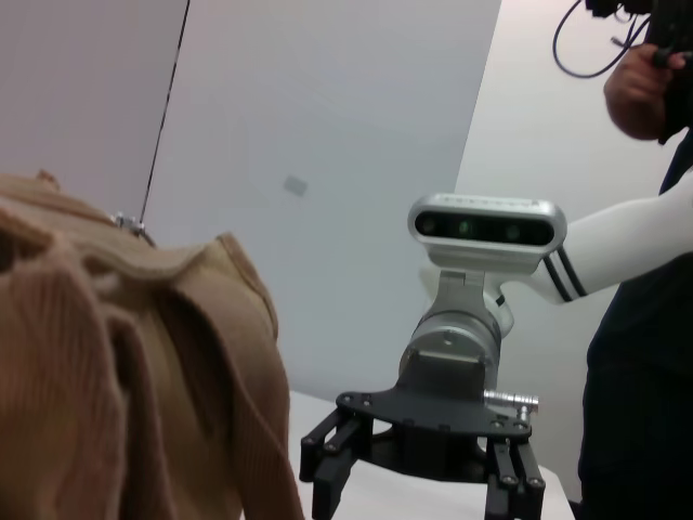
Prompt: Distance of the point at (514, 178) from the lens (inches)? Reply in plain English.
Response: From the viewpoint of this photo, the point at (514, 178) is 66.3 inches away.

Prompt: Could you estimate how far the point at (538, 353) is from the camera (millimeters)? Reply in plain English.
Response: The z-distance from the camera to the point at (538, 353) is 1788 millimeters.

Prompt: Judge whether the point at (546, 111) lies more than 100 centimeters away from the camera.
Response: Yes

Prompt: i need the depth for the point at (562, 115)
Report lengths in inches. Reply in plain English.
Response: Seen from the camera, the point at (562, 115) lies at a depth of 65.1 inches.

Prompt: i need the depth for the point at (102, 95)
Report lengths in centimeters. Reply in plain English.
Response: The distance from the camera to the point at (102, 95) is 70.7 centimeters.

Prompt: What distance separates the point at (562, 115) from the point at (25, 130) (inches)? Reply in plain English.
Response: The actual distance between the point at (562, 115) and the point at (25, 130) is close to 54.0 inches.

